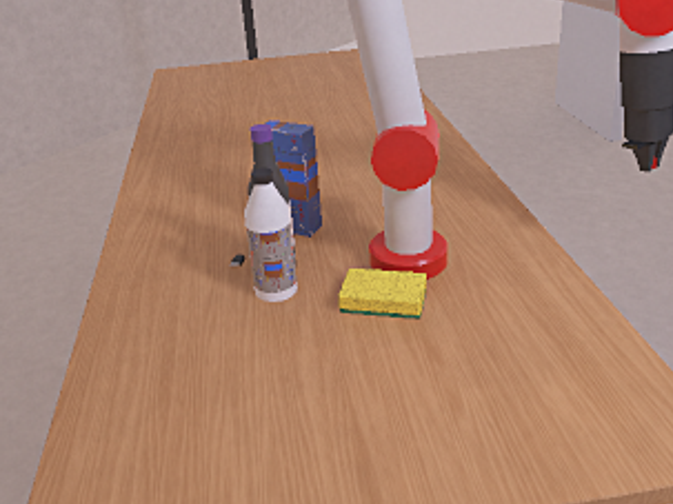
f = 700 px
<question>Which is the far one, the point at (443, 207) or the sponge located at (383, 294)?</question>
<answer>the point at (443, 207)</answer>
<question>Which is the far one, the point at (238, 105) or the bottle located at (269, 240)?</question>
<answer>the point at (238, 105)</answer>
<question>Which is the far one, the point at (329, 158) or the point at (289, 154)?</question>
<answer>the point at (329, 158)</answer>
